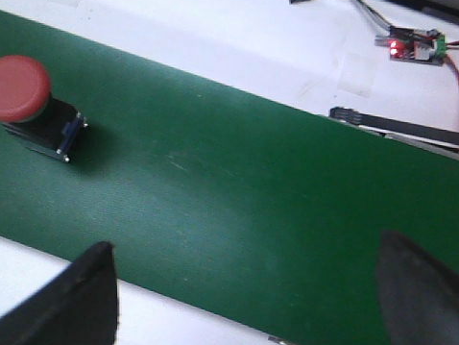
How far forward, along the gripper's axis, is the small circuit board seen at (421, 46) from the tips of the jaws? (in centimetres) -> ~33.2 cm.
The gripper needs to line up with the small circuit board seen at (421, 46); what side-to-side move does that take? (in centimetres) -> 15.5 cm right.
